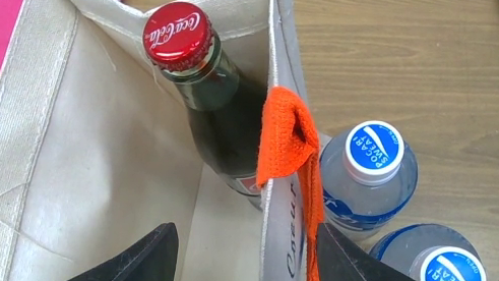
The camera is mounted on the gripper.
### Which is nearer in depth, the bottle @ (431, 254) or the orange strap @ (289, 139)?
The orange strap.

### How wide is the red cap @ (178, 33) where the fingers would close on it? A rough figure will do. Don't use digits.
Three centimetres.

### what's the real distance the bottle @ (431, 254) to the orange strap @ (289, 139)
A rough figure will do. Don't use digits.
Nine centimetres.

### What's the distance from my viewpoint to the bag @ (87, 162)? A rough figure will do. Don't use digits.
Twenty-four centimetres.

